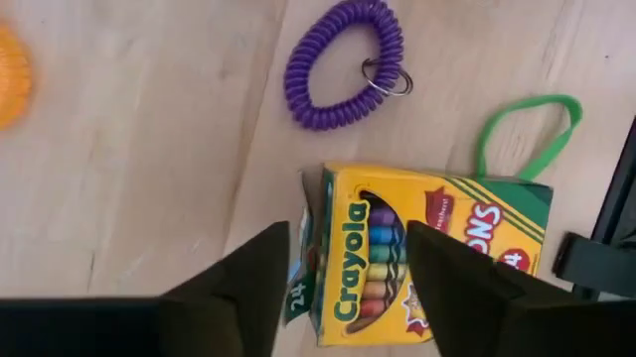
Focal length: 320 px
The purple coil wristband near 342,64 lies at roughly 13.8 centimetres from the camera.
The image puts the yellow-green Crayola crayon box near 413,206 at a depth of 13.0 centimetres.
The image puts the spot at 597,132 at a depth of 17.2 centimetres.
As the crow flies, the purple coil wristband near 342,64 to the yellow-green Crayola crayon box near 413,206 is 6.7 centimetres.
The camera is separated from the spot at 411,87 by 14.6 centimetres.
The estimated depth of the spot at 389,118 from the camera is 14.7 centimetres.
The spot at 358,294 appears at a camera distance of 13.1 centimetres.
Looking at the spot at 430,168 and the spot at 178,172, what sits nearer the lens is the spot at 178,172.
